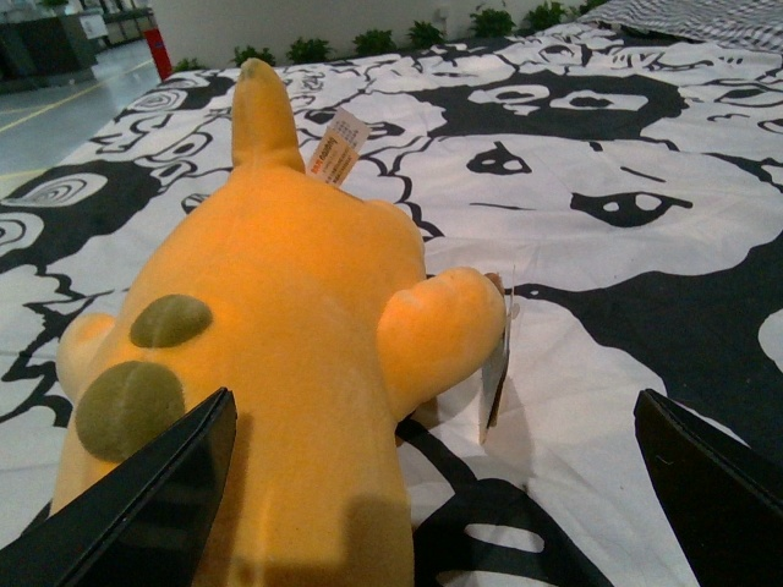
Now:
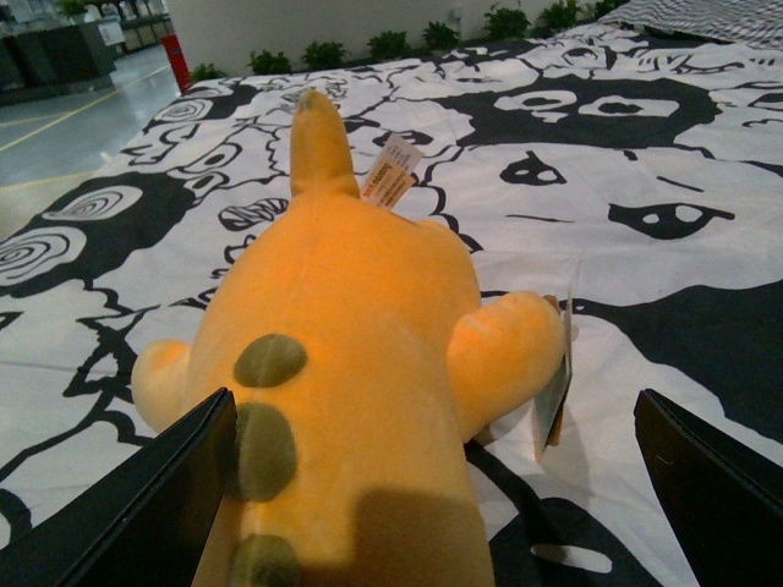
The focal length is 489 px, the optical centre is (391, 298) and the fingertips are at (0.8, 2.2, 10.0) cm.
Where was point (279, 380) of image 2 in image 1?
[175, 341]
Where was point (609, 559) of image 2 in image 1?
[543, 538]
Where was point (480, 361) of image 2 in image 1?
[411, 335]
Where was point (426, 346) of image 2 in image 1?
[353, 318]
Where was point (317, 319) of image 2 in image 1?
[232, 284]
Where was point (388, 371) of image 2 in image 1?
[302, 338]
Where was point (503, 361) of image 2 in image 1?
[436, 336]
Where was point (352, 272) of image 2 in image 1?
[279, 240]
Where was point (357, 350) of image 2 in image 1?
[270, 315]
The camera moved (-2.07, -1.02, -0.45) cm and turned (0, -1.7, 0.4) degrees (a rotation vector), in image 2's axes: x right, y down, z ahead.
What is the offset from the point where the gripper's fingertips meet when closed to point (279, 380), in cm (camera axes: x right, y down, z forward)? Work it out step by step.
Same point in image 1: (175, 341)
Lens distortion: small
Without the rotation = (175, 341) rotated by (0, 1.7, -0.4) degrees = (192, 342)
Shift in x = 192 - 279 = -87 px
Pixels from centre = 192 - 391 = -199 px
Depth = (focal length × move right - pixels from centre × move ahead) / shift = (489 × (-2.07) - (-199) × (-0.45)) / (-87) = (-1012.23 - 89.55) / (-87) = -1101.78 / (-87) = 12.7 cm
Right of the camera = (x - centre x) × depth / focal length = (279 - 391) × 12.7 / 489 = -2.9 cm
Down from the camera = (y - centre y) × depth / focal length = (380 - 298) × 12.7 / 489 = 2.1 cm
Offset = (right, down, depth) - fingertips = (-2.9, 2.1, 12.7) - (0.8, 2.2, 10.0) = (-3.7, -0.1, 2.7) cm
If I closed now, would that point be between the fingertips? no
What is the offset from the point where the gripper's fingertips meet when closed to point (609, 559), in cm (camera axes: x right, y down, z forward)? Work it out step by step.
Same point in image 1: (543, 538)
Lens distortion: small
Without the rotation = (543, 538) rotated by (0, 1.7, -0.4) degrees = (561, 539)
Shift in x = 561 - 609 = -48 px
Pixels from centre = 561 - 391 = 170 px
Depth = (focal length × move right - pixels from centre × move ahead) / shift = (489 × (-2.07) - 170 × (-0.45)) / (-48) = (-1012.23 - (-76.5)) / (-48) = -935.73 / (-48) = 19.5 cm
Right of the camera = (x - centre x) × depth / focal length = (609 - 391) × 19.5 / 489 = 8.7 cm
Down from the camera = (y - centre y) × depth / focal length = (559 - 298) × 19.5 / 489 = 10.4 cm
Offset = (right, down, depth) - fingertips = (8.7, 10.4, 19.5) - (0.8, 2.2, 10.0) = (7.9, 8.2, 9.5) cm
If I closed now, would that point be between the fingertips? no
